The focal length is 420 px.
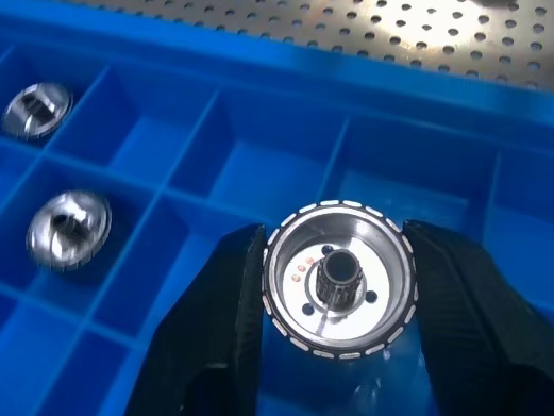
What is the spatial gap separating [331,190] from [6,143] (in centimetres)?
13.6

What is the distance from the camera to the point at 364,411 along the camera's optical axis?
13.9cm

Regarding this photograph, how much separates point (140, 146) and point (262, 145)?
0.200 ft

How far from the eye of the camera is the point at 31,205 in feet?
0.56

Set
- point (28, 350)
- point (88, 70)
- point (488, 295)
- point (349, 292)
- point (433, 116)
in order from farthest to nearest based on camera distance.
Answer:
1. point (88, 70)
2. point (28, 350)
3. point (433, 116)
4. point (349, 292)
5. point (488, 295)

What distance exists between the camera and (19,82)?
20.6 centimetres

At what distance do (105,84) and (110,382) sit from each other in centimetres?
12.5

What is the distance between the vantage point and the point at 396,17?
249mm

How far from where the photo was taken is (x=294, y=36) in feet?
0.81

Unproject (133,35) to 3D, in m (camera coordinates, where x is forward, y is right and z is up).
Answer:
(0.167, -0.057, 0.069)

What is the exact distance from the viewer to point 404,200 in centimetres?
17.1

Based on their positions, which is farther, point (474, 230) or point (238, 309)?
point (474, 230)

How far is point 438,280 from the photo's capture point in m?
0.09

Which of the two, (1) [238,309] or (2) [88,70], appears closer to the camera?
(1) [238,309]

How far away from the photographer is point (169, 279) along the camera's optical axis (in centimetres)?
17.2

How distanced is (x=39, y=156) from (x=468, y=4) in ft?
0.82

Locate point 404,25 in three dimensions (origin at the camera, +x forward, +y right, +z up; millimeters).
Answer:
(247, 77, 111)

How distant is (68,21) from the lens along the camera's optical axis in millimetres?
177

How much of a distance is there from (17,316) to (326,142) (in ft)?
0.48

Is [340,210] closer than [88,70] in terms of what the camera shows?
Yes

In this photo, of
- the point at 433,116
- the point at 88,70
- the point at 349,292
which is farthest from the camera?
the point at 88,70

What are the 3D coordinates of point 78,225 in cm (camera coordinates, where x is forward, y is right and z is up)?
(16.3, -7.7, -0.7)

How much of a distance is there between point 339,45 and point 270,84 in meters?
0.10
